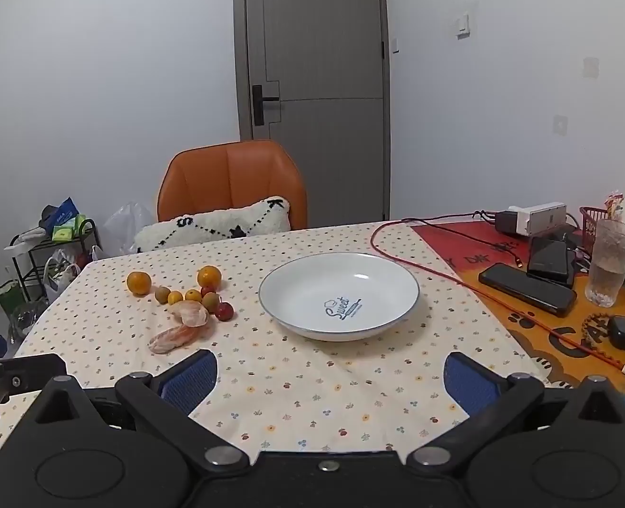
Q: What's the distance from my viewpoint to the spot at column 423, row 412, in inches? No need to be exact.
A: It's 12 in away.
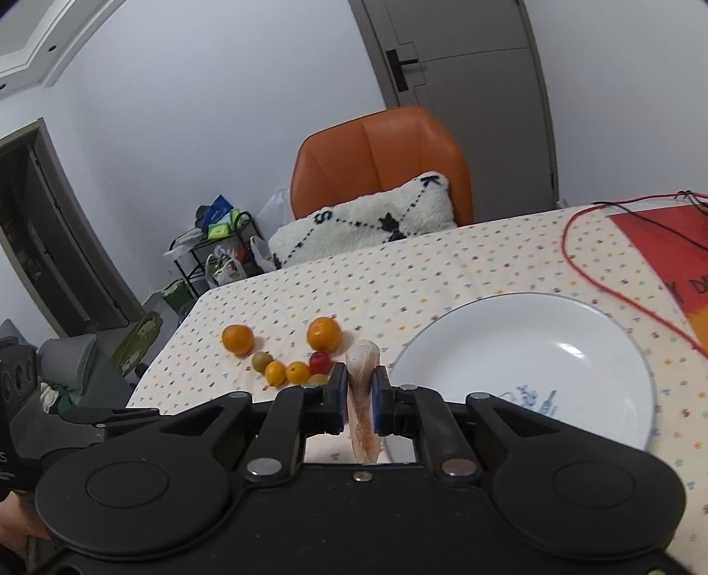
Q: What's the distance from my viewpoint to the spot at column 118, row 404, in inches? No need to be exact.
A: It's 51 in away.
